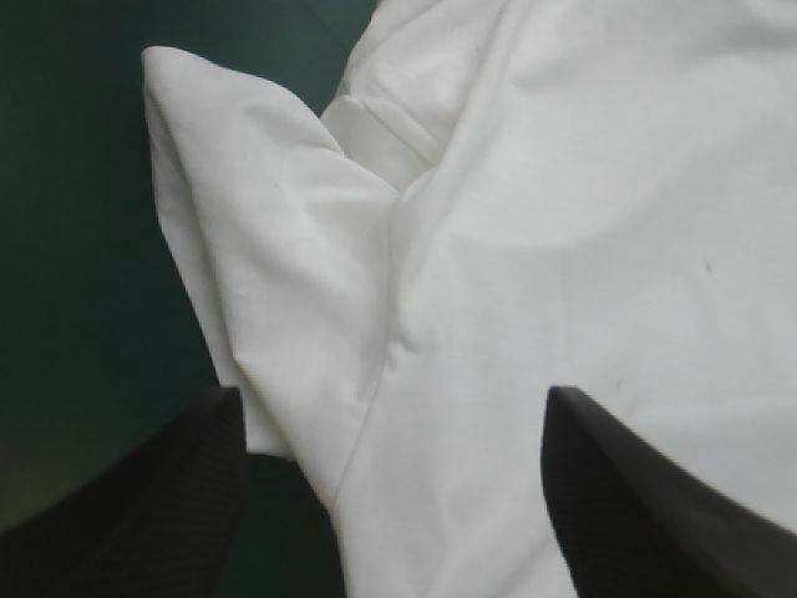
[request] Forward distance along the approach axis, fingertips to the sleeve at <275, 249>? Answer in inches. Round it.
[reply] The sleeve at <275, 249> is 5 inches ahead.
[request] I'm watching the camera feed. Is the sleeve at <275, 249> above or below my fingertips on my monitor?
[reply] In the photo, the sleeve at <275, 249> is above the fingertips.
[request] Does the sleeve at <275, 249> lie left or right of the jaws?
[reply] That's left.
